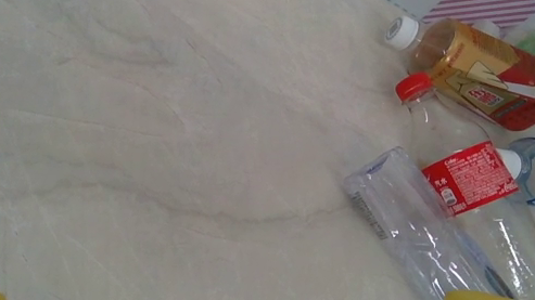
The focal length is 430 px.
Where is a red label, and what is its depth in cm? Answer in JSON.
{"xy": [471, 179], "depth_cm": 33.6}
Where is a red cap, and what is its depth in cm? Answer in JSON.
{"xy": [416, 85], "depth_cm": 37.9}
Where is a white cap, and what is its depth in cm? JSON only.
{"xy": [404, 28], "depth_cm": 40.4}
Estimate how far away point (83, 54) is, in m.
0.32
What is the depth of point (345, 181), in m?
0.34
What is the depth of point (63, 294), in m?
0.25
